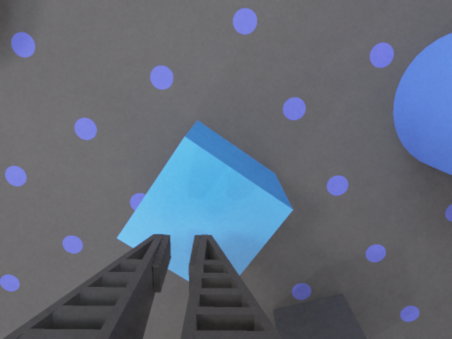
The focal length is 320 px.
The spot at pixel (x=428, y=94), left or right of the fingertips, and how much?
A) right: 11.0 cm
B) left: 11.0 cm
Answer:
A
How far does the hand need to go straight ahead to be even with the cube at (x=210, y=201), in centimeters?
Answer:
1.8 cm
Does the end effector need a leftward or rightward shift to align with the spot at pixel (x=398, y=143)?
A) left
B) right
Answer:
B
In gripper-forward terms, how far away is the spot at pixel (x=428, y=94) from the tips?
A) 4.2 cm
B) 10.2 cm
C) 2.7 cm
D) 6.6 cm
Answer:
A
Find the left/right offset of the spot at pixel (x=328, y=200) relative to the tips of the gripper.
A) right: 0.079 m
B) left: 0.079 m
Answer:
A
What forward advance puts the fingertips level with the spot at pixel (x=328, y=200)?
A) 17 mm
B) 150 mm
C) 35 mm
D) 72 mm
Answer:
D
